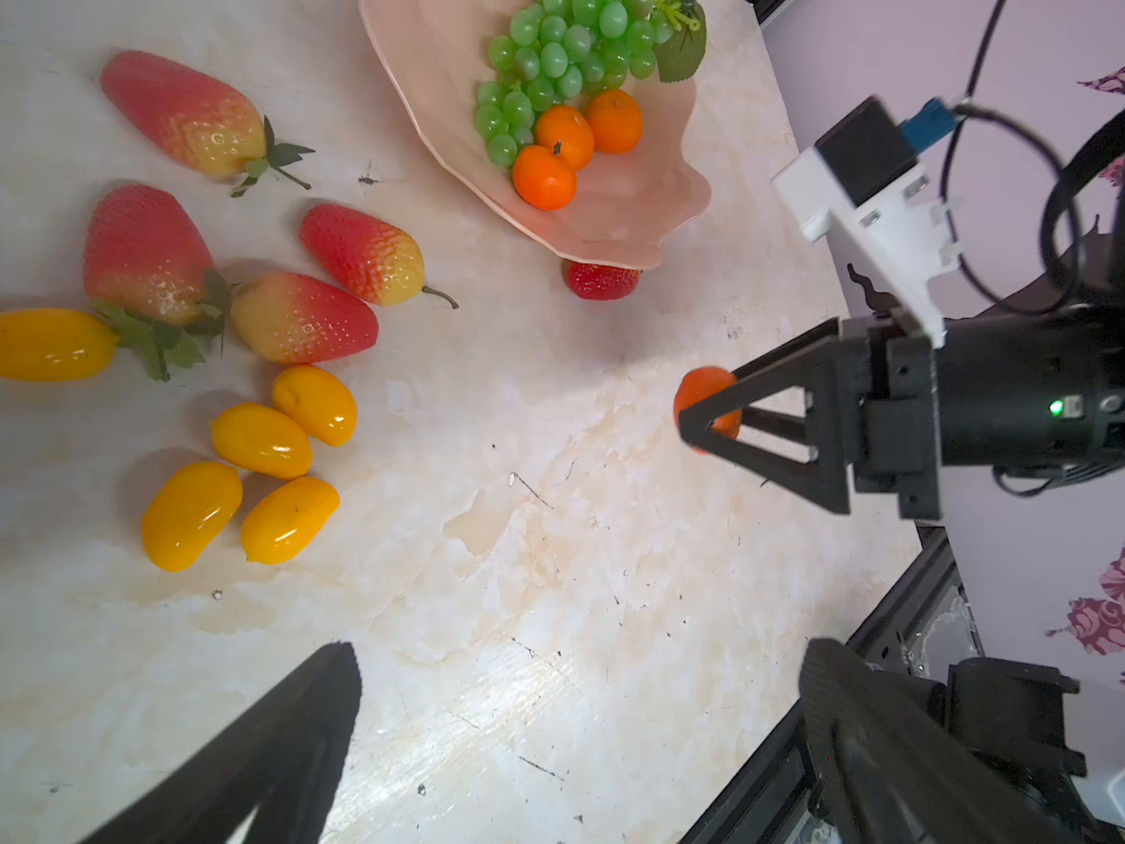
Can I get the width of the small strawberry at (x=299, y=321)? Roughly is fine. Around 36mm
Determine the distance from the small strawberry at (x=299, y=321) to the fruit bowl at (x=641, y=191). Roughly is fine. Around 254mm
